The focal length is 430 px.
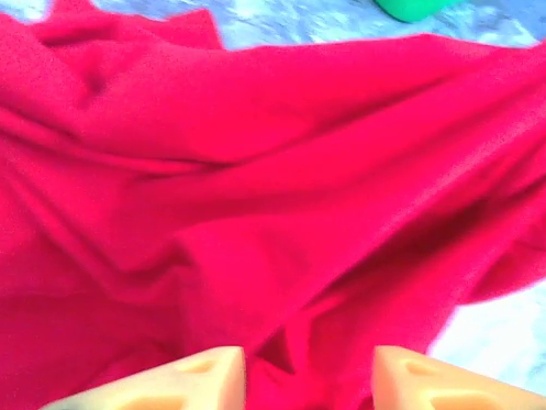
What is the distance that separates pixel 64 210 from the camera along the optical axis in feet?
0.75

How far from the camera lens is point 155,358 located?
224 mm

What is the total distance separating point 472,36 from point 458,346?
0.38 m

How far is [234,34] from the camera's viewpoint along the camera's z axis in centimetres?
39.2

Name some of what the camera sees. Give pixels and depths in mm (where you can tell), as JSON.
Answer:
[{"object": "table", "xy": [527, 329], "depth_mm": 334}, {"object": "t-shirt", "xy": [275, 163]}]

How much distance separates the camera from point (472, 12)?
0.53 m

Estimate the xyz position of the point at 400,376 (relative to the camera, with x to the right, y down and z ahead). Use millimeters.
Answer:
(22, 30, 74)

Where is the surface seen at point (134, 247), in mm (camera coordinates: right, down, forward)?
(-70, 22, 222)

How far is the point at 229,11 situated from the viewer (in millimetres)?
403

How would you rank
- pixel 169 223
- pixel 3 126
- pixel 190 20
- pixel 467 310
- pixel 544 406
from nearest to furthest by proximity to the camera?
pixel 544 406, pixel 169 223, pixel 3 126, pixel 467 310, pixel 190 20

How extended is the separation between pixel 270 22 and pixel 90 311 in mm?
306

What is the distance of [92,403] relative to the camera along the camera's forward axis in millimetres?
68

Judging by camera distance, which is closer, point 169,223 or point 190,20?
point 169,223

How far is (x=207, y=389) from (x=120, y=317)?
0.18 metres

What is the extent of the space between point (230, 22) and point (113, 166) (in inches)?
9.00

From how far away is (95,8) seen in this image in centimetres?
34.7

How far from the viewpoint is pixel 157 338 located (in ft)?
0.75

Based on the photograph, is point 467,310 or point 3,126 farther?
point 467,310
